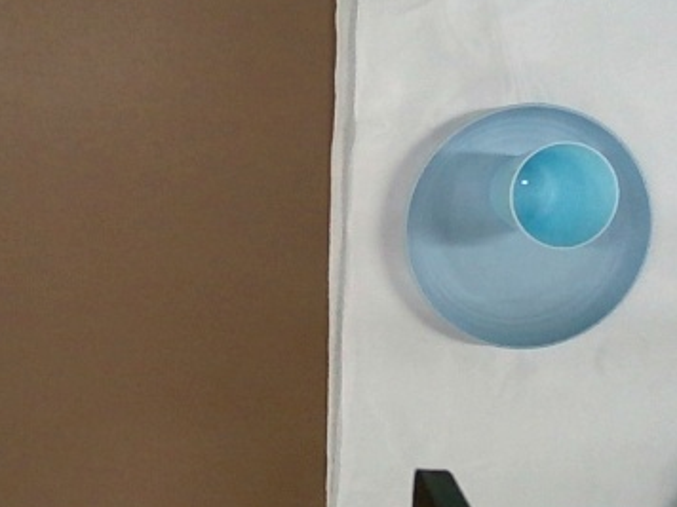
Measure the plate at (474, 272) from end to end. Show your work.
True size ≈ 20.1 cm
Edges: (406, 226), (651, 226)
Apparent size = 651 − 406 = 245 px
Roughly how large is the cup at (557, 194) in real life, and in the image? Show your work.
True size ≈ 9.6 cm
Edges: (491, 194), (618, 194)
Apparent size = 618 − 491 = 127 px
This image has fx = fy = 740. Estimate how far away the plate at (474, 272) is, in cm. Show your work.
Distance = focal length × true size / apparent size = 740 × 20.1 / 245 = 60.7 cm
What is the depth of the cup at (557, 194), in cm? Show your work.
Distance = focal length × true size / apparent size = 740 × 9.6 / 127 = 55.9 cm
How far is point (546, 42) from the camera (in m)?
0.588
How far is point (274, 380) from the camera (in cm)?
63.1
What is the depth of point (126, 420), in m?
0.638
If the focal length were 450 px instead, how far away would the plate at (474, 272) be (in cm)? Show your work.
Distance = focal length × true size / apparent size = 450 × 20.1 / 245 = 36.9 cm
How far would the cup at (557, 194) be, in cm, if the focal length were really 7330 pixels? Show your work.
Distance = focal length × true size / apparent size = 7330 × 9.6 / 127 = 554.1 cm
